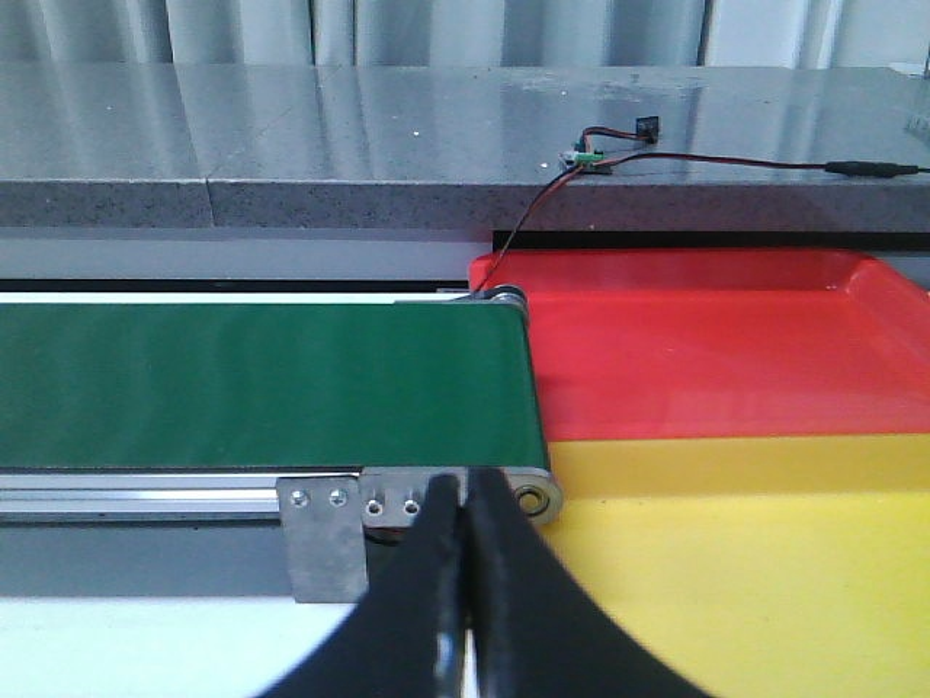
Which way should the yellow tray at (763, 563) slide to get farther from the centre of the photo, left or right?
[A] left [B] right
B
Suppose the image is mirrored so that its top and bottom trade places. Is the green conveyor belt at (140, 386) then on the left or right side?
[A] right [B] left
B
